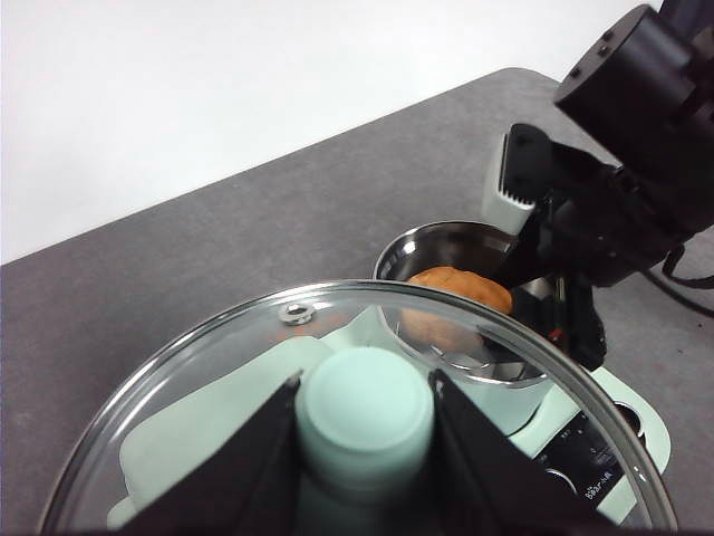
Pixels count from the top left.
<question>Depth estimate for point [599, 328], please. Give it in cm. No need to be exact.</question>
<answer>32 cm.</answer>
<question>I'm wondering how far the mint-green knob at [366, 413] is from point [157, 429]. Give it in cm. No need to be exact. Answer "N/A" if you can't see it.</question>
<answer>8 cm.</answer>
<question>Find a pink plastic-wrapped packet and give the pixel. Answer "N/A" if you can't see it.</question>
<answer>N/A</answer>
